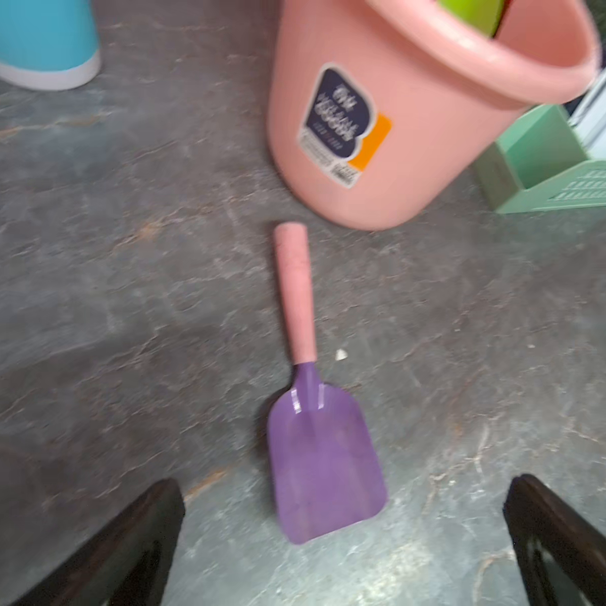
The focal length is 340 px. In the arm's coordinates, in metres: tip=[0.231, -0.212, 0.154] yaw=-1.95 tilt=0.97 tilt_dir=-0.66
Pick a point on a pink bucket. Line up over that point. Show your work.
Pink bucket: at (397, 91)
Going straight down, the gripper lands at: (256, 483)
Error right in the image ≈ 0.032 m
Error up in the image ≈ 0.182 m
Image right, in the arm's axes = (cos(yaw), sin(yaw)) = (cos(-1.95), sin(-1.95)) = (-0.370, -0.929)
Image up, in the arm's axes = (-sin(yaw), cos(yaw)) = (0.929, -0.370)
Move = error right · image right + error up · image up = 0.032 · (-0.370, -0.929) + 0.182 · (0.929, -0.370) = (0.157, -0.097) m
New position = tip + move = (0.231, -0.212) + (0.157, -0.097) = (0.388, -0.309) m
Distance to move = √(0.157² + (-0.097)²) = 0.185 m
Lined up already (within 0.02 m)? 0.185 ≥ 0.02, so no
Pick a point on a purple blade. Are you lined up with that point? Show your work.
Purple blade: at (330, 485)
Going straight down, the gripper lands at: (256, 483)
Error right in the image ≈ 0.045 m
Error up in the image ≈ -0.002 m
Image right, in the arm's axes = (cos(yaw), sin(yaw)) = (cos(-1.95), sin(-1.95)) = (-0.370, -0.929)
Image up, in the arm's axes = (-sin(yaw), cos(yaw)) = (0.929, -0.370)
Move = error right · image right + error up · image up = 0.045 · (-0.370, -0.929) + (-0.002) · (0.929, -0.370) = (-0.019, -0.041) m
New position = tip + move = (0.231, -0.212) + (-0.019, -0.041) = (0.212, -0.253) m
Distance to move = √((-0.019)² + (-0.041)²) = 0.045 m
Lined up (within 0.02 m)? 0.045 ≥ 0.02, so no
